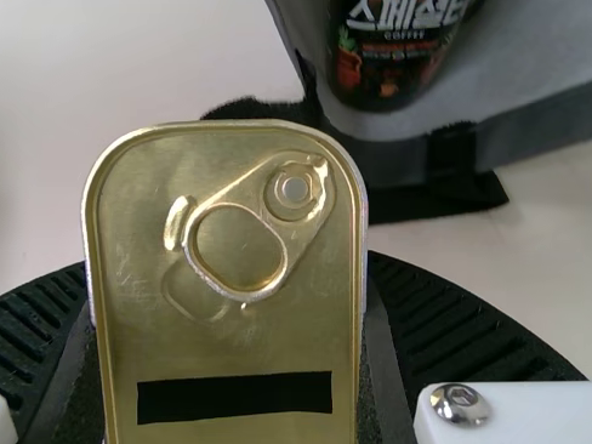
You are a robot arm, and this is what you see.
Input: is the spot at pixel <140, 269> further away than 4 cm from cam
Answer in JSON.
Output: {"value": true}
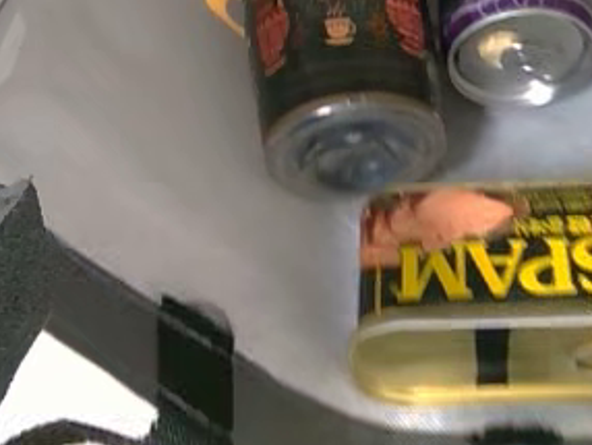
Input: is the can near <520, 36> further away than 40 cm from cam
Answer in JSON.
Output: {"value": false}
